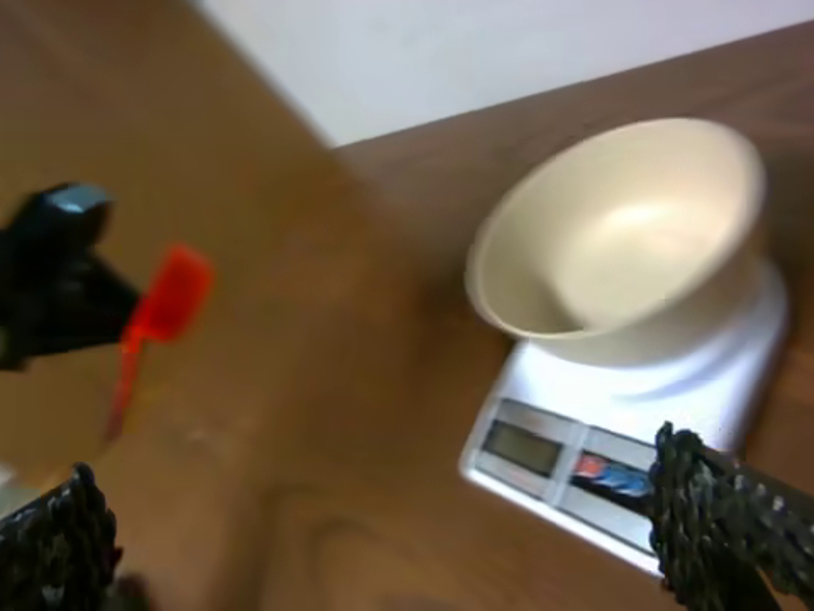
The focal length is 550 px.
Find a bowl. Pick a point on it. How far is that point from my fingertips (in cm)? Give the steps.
Where the fingertips would meet: at (359, 505), depth: about 9.5 cm
Bowl: at (613, 229), depth: about 39.0 cm
Forward = object depth - fingertip depth = 39.0 - 9.5 = 29.5 cm
Right of the fingertips: about 17.9 cm
Down from the fingertips: about -8.7 cm
Distance = sqrt(forward^2 + right^2 + down^2) = sqrt(29.5^2 + 17.9^2 + (-8.7)^2) = 35.6 cm
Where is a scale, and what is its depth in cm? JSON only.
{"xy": [553, 459], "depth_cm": 34.6}
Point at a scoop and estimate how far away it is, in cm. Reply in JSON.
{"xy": [163, 306], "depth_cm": 32.5}
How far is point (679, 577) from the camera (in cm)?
7.9
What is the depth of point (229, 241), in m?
1.02
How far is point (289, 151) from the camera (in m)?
1.06
